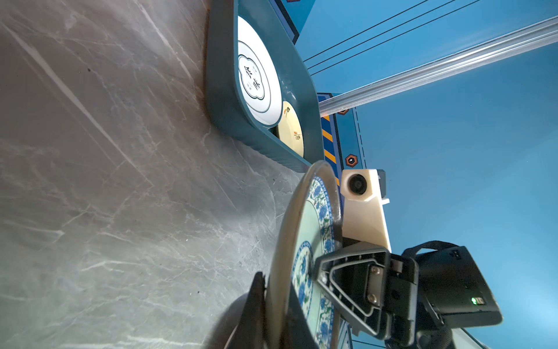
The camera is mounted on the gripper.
**Question:** To line up with the patterned plate located at (311, 244), should the gripper sidestep left or right?
**Answer:** right

**Question:** keeping the gripper still, which horizontal direction in the frame should the dark teal plastic bin located at (231, 117) go to line up with it?
**Answer:** right

**Question:** To land on the patterned plate located at (311, 244), should the dark teal plastic bin located at (231, 117) move up or down on screen?
**Answer:** down

